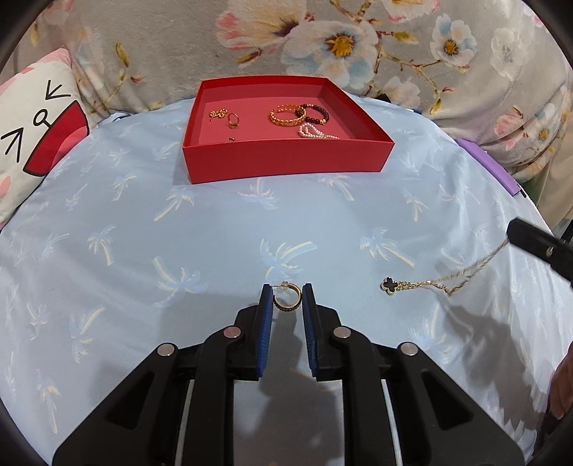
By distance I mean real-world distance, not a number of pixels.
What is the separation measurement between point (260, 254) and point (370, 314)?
0.092 metres

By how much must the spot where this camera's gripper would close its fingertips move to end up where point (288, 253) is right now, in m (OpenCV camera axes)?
(0.002, -0.019, 0.039)

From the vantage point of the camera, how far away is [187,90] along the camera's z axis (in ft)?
1.268

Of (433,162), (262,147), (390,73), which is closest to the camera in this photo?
(262,147)

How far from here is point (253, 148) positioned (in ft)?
0.657

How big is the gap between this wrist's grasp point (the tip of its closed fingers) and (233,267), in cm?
4.7

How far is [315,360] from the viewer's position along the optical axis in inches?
2.68

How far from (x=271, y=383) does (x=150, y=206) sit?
0.190 metres

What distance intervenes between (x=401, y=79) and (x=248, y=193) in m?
0.520

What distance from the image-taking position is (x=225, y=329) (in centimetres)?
7.8

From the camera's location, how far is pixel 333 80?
1.382ft

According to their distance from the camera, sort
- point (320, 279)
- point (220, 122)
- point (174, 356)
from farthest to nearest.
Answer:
point (220, 122)
point (320, 279)
point (174, 356)

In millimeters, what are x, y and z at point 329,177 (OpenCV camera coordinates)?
(49, -63, 244)

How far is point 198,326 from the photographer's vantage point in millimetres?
123

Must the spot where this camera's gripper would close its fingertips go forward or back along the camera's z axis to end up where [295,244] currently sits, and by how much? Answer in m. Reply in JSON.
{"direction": "forward", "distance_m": 0.045}

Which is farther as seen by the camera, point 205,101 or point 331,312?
point 205,101

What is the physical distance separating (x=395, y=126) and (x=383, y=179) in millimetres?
198

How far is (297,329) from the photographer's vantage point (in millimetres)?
130

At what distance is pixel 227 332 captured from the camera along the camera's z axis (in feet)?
0.253

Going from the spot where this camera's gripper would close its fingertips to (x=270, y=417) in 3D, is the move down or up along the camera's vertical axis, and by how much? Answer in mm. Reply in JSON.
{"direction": "down", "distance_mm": 67}

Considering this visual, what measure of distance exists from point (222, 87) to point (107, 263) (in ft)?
1.143

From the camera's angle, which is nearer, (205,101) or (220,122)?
(220,122)

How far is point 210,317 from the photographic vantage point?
12.9 cm

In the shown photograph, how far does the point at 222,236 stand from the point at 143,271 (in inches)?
2.84

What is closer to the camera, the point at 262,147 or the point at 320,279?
the point at 320,279

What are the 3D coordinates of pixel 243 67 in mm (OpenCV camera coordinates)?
(-93, -356, 370)

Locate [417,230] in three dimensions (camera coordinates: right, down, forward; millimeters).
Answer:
(136, -3, 201)
